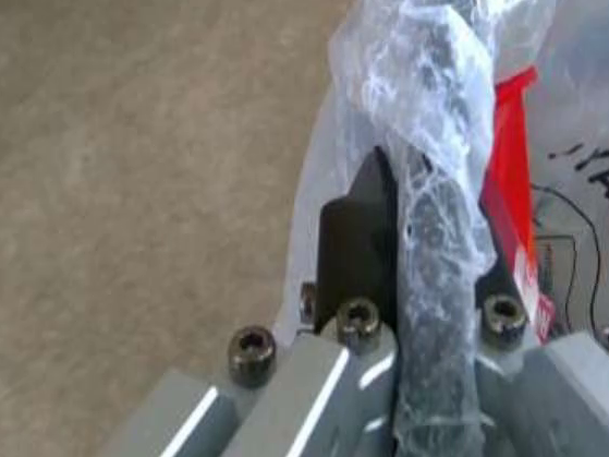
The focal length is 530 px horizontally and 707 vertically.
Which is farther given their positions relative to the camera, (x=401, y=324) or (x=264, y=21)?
(x=264, y=21)

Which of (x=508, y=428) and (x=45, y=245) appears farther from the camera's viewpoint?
(x=45, y=245)

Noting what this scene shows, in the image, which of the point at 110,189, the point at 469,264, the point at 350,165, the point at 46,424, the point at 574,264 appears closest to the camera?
the point at 469,264

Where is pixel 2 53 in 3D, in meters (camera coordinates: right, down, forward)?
(-0.313, -0.137, 0.567)

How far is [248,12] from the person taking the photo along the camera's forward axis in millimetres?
623

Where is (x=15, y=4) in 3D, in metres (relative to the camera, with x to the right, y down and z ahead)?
(-0.312, -0.182, 0.588)

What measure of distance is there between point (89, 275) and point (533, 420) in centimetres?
47.3

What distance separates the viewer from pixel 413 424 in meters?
0.103

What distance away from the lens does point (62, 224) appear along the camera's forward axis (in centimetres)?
51.5

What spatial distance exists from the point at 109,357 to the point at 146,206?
0.113m

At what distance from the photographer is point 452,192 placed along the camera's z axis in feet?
0.349

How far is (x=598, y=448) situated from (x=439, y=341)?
33 millimetres

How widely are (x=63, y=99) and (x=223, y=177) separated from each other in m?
0.174

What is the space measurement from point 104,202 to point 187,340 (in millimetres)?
134

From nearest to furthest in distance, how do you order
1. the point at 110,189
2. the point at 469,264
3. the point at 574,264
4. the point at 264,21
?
1. the point at 469,264
2. the point at 574,264
3. the point at 110,189
4. the point at 264,21

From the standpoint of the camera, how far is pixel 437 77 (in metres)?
0.109

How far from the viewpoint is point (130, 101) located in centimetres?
56.5

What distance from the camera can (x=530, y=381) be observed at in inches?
3.59

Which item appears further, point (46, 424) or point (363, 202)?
point (46, 424)

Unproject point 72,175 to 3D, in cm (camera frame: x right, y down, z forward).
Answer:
(-22.4, -4.0, 53.1)

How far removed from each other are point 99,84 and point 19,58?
85 mm

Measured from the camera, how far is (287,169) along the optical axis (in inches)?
22.15

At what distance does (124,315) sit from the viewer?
494 mm
